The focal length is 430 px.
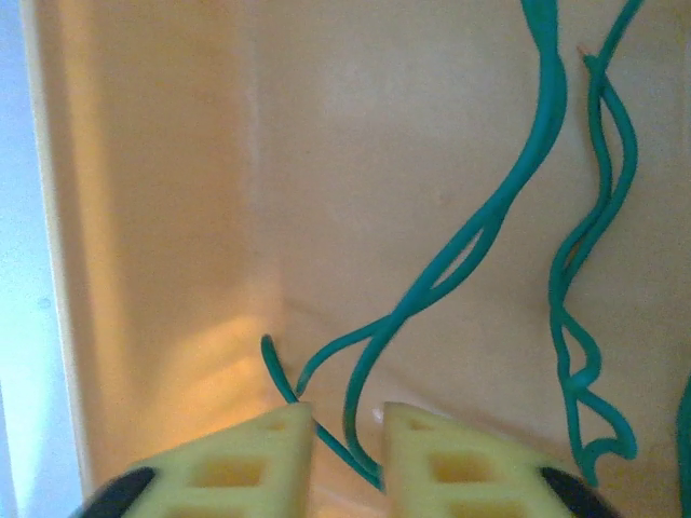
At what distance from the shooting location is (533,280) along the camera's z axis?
0.12 m

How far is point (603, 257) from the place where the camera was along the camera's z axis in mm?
110

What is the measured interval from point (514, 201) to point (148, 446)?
0.407 ft

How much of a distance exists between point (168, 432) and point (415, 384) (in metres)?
0.08

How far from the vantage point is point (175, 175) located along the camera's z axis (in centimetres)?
12.9

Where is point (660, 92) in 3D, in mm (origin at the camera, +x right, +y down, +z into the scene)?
(75, -41, 100)

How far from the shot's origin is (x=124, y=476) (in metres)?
0.06

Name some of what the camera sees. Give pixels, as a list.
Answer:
- green cables (491, 216)

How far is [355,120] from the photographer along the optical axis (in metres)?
0.13

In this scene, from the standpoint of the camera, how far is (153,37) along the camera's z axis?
117 millimetres

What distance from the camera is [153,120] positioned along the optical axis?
4.80 inches

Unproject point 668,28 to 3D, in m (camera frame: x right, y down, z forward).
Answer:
(0.075, -0.054, 0.097)

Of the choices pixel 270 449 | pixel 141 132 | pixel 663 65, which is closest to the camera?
pixel 270 449

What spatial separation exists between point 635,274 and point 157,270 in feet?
0.43

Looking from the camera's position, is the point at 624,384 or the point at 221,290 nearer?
the point at 624,384

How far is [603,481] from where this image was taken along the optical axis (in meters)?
0.12

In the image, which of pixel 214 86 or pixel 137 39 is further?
pixel 214 86

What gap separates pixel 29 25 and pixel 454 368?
0.455 ft
